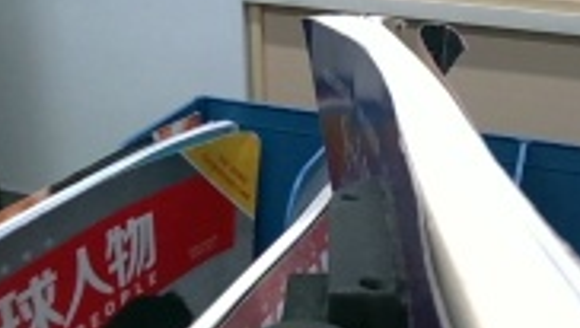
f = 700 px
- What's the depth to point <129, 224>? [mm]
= 299
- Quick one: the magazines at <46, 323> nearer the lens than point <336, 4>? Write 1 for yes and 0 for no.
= 1
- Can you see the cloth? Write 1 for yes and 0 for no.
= 0
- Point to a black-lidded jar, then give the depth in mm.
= Not in the image
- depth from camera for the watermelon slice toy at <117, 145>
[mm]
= Not in view
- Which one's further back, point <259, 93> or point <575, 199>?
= point <259, 93>
